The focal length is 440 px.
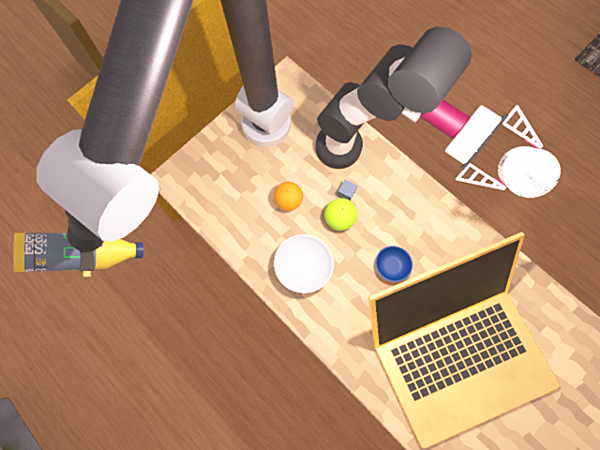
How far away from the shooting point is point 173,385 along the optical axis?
1730 millimetres

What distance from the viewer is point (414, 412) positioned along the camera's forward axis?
0.934 m

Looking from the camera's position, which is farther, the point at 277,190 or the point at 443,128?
the point at 277,190

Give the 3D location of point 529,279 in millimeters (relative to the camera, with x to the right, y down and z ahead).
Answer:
(511, 123, 1031)

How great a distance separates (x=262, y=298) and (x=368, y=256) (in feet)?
0.865

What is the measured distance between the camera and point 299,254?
1030mm

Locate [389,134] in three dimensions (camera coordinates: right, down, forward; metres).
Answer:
(0.408, -0.416, 2.063)

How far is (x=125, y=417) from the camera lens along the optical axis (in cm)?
169.1

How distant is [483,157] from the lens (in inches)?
80.27

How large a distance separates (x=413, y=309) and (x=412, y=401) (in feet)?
0.656

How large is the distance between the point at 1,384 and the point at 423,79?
1950mm

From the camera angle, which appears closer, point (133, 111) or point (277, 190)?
point (133, 111)

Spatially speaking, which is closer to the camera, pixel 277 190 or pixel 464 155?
pixel 464 155

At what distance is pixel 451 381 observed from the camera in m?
0.952

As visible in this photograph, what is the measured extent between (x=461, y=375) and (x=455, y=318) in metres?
0.118

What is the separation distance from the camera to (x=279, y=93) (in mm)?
1002

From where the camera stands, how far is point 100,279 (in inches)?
72.49
